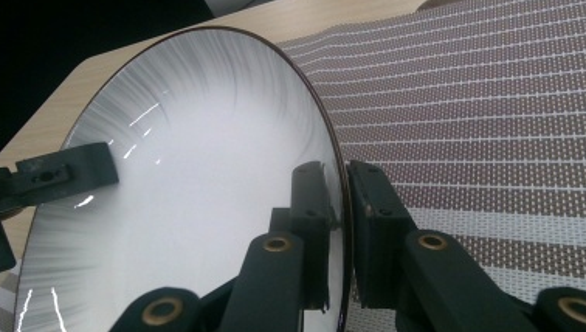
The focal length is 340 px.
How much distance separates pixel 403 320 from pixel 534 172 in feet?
0.35

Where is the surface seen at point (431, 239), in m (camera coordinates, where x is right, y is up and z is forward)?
(0.029, -0.015, 0.069)

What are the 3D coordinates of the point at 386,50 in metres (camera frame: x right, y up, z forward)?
(0.064, 0.078, 0.225)

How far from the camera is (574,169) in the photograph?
132 mm

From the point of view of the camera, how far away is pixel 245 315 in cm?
5.0

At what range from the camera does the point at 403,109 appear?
7.45 inches

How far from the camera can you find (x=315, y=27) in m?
0.28

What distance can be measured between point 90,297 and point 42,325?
2.1cm

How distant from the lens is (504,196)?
138mm

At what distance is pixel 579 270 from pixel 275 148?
0.396ft

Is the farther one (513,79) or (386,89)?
(386,89)

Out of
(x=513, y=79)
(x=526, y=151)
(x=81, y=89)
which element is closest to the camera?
(x=526, y=151)

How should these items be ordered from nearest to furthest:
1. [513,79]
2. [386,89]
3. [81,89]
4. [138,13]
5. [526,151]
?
[526,151]
[513,79]
[386,89]
[81,89]
[138,13]

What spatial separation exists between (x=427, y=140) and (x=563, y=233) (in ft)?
0.23

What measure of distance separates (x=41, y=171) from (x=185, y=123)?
7.3cm

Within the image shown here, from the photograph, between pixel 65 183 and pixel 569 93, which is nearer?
pixel 569 93

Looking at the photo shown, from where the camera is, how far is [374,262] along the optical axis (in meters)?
0.07

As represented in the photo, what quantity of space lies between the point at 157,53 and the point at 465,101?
16.0 cm

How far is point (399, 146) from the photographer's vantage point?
0.579 ft

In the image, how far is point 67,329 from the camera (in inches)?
6.48

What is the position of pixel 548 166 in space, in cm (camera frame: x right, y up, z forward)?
(10.7, 0.0, 13.6)

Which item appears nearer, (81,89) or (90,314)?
(90,314)

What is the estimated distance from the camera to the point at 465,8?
0.21 metres
